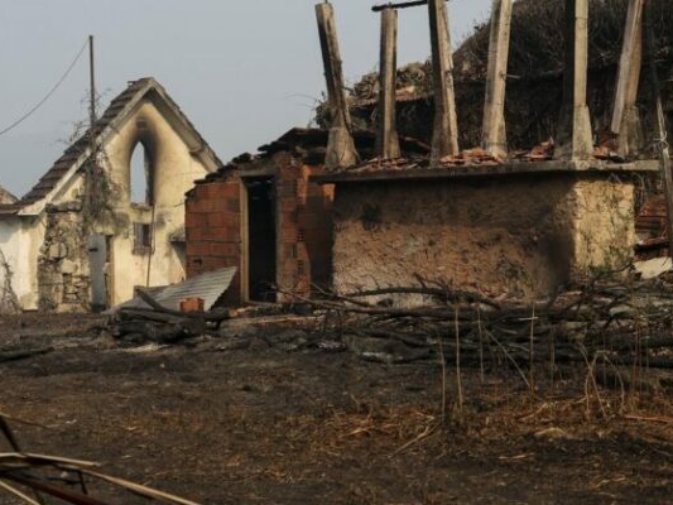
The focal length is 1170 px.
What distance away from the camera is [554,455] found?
5508mm

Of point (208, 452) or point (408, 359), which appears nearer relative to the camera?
point (208, 452)

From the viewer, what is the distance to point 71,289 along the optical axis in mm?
27744

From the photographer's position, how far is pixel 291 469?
5459mm

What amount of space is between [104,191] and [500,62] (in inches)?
692

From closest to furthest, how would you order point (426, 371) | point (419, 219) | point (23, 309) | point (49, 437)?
point (49, 437), point (426, 371), point (419, 219), point (23, 309)

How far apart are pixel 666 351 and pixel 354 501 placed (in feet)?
13.5

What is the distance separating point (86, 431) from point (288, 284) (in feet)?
27.0

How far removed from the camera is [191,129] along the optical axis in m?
31.4

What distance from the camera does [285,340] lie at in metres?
10.2

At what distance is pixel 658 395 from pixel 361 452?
1765 millimetres

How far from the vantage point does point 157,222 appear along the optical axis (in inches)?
1194

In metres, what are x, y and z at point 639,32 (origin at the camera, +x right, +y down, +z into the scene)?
(3.41, -2.49, 13.56)

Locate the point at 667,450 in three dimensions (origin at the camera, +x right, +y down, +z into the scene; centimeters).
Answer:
(150, 90, 547)

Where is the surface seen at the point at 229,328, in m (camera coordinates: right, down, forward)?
(-1.08, 0.77, 11.74)

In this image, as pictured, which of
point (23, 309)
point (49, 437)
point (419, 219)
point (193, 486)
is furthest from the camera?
point (23, 309)

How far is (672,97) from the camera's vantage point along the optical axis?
14210 millimetres

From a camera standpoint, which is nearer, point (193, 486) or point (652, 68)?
point (193, 486)

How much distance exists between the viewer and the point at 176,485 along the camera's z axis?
5157mm

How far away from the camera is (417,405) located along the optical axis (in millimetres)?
6815

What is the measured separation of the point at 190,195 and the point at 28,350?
20.2 ft

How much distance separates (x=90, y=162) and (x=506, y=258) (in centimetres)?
1860

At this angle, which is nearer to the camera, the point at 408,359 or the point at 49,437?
the point at 49,437
